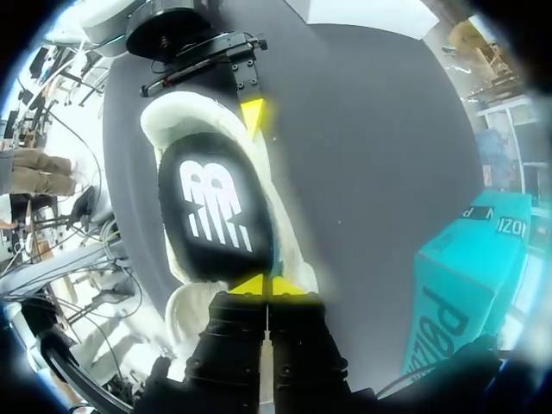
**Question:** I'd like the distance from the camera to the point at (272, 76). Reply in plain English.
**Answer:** The distance from the camera to the point at (272, 76) is 18.1 cm.

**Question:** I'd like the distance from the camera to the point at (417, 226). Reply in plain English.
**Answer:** The distance from the camera to the point at (417, 226) is 19.4 cm.

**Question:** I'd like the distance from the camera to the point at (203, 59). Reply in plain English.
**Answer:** The distance from the camera to the point at (203, 59) is 12.8 cm.

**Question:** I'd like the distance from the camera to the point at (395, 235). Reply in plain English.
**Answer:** The distance from the camera to the point at (395, 235) is 19.7 cm.

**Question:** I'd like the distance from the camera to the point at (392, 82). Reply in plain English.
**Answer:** The distance from the camera to the point at (392, 82) is 17.3 cm.

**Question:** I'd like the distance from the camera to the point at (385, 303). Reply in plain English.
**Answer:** The distance from the camera to the point at (385, 303) is 20.7 cm.

